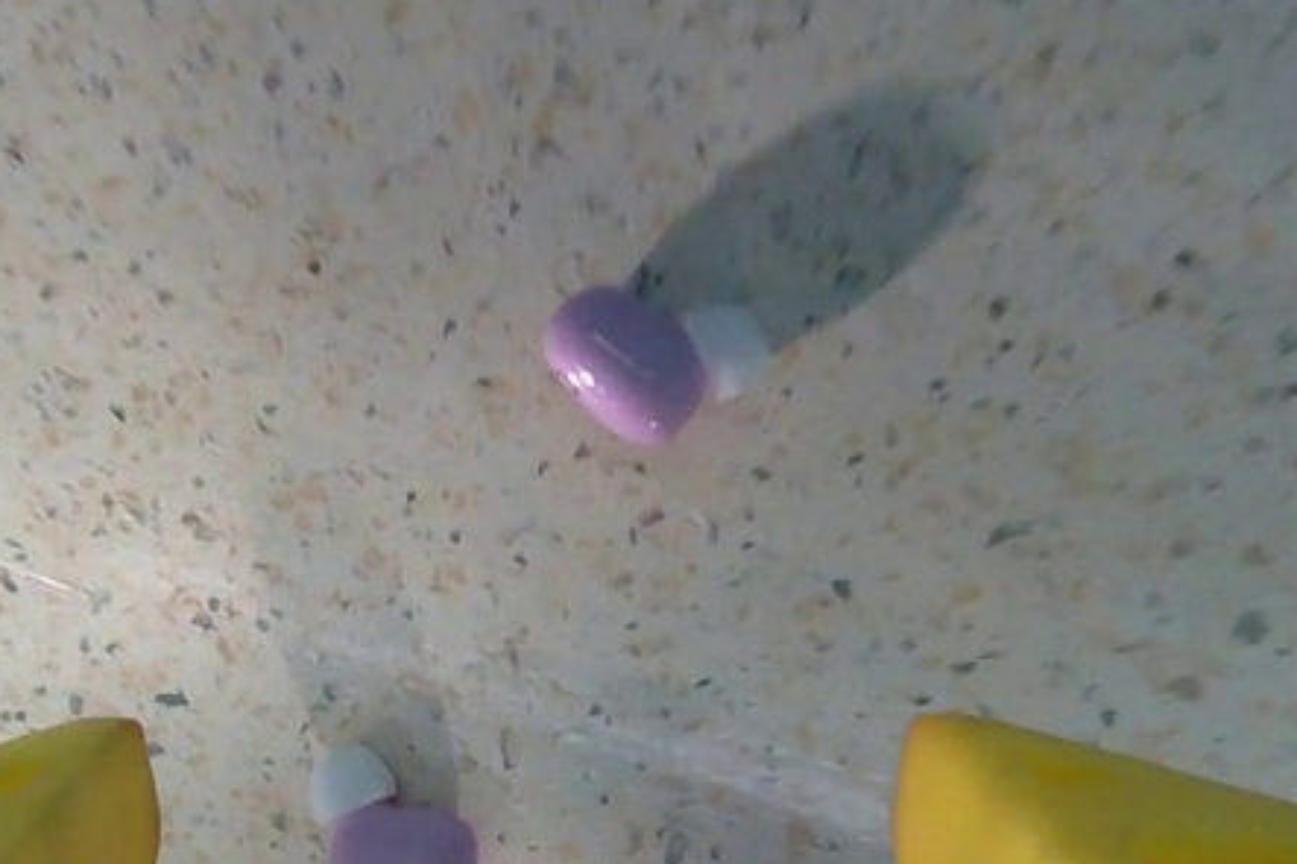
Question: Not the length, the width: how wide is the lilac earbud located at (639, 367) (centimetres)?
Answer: 2.2

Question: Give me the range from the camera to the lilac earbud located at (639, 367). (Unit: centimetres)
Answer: 13.9

